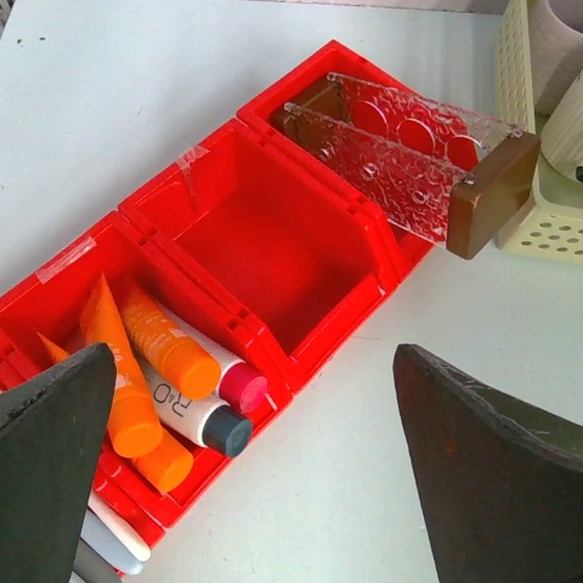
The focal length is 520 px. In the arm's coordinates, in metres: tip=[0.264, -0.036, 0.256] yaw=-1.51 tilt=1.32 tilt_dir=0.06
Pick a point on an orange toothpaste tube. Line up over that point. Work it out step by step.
Orange toothpaste tube: at (184, 363)
Going straight down, the gripper lands at: (255, 471)
Gap right in the picture ≈ -0.043 m
Gap up in the picture ≈ 0.051 m
Picture right, in the arm's axes = (cos(yaw), sin(yaw)) = (cos(-1.51), sin(-1.51)) = (0.061, -0.998)
Picture up, in the arm's axes = (-sin(yaw), cos(yaw)) = (0.998, 0.061)
Move = gap right · picture right + gap up · picture up = -0.043 · (0.061, -0.998) + 0.051 · (0.998, 0.061) = (0.048, 0.046) m
Target = tip + move = (0.264, -0.036) + (0.048, 0.046) = (0.312, 0.010) m
Distance to move = √(0.048² + 0.046²) = 0.066 m
Lined up to begin with (within 0.02 m)? 0.066 ≥ 0.02, so no
